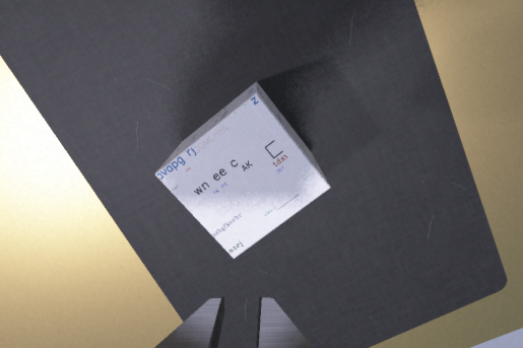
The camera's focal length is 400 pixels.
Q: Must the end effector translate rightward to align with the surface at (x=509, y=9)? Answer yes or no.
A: Yes.
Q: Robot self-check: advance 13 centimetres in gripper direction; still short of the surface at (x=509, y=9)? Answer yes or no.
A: Yes.
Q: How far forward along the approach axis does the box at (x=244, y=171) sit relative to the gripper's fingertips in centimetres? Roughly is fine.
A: 11
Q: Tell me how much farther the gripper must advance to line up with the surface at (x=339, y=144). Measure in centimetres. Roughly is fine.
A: 21
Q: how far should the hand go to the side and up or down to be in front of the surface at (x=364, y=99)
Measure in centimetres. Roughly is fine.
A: right 8; up 4
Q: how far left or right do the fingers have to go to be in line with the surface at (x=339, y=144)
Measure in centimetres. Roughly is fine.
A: right 6
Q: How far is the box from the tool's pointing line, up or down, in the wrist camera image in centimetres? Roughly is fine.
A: up 1
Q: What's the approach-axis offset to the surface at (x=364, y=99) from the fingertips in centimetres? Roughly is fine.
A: 21
